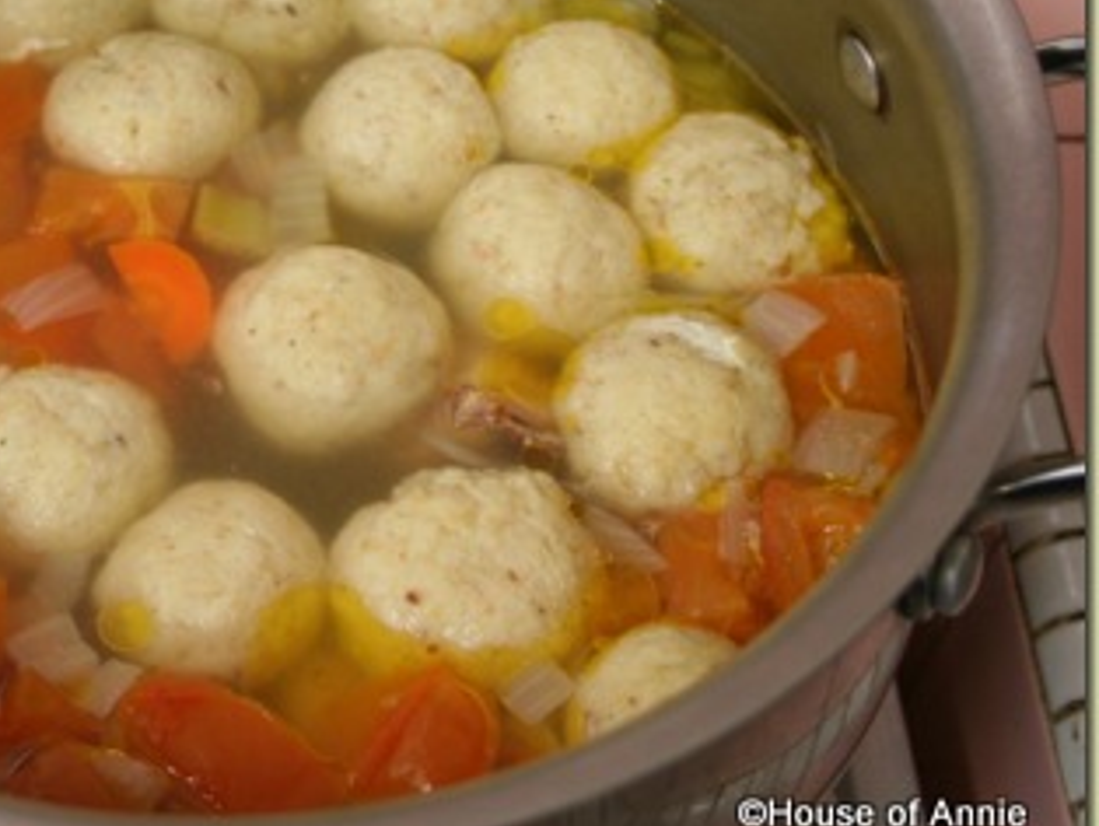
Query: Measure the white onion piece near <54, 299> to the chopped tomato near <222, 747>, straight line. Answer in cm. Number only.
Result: 9.9
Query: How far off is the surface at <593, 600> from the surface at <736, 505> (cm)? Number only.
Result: 3.2
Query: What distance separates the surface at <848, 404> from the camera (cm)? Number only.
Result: 50.1
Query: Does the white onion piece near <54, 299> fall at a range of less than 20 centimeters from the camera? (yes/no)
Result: no
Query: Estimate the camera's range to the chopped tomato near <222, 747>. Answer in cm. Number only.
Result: 44.8
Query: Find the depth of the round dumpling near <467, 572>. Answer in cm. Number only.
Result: 45.9
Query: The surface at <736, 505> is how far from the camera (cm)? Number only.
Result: 48.1
